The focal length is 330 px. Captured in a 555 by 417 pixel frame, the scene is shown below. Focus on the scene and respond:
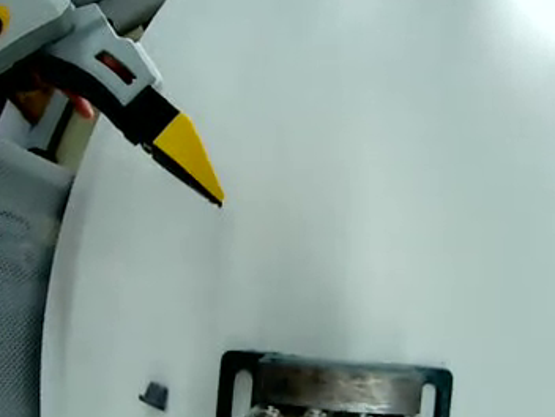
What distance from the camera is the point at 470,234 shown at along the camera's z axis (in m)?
0.20

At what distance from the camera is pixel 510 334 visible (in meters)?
0.17

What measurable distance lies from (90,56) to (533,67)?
38.5 cm

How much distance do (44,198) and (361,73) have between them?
0.29 metres

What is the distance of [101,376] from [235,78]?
259 millimetres

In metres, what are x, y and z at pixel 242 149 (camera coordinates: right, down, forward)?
(-0.026, -0.044, 0.246)

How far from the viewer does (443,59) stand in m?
0.27

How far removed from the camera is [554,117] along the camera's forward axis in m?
0.23

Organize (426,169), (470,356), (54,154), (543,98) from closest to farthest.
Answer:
(470,356) < (426,169) < (543,98) < (54,154)

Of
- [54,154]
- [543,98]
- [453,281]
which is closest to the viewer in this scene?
[453,281]

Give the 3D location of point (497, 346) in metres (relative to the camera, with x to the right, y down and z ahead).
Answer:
(0.138, 0.080, 0.163)

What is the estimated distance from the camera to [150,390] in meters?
0.17

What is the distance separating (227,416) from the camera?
0.17m

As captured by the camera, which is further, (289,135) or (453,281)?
(289,135)

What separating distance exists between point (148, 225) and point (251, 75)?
0.15m

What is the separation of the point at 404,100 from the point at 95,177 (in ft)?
0.86

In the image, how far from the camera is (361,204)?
21.4 centimetres

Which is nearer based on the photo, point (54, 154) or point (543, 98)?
point (543, 98)

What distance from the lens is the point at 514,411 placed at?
5.63 inches

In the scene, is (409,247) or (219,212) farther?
(219,212)

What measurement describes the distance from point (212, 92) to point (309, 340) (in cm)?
21.5

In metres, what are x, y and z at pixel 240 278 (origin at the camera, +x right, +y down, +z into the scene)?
(-0.023, 0.043, 0.205)

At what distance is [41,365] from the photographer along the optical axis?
0.662 feet
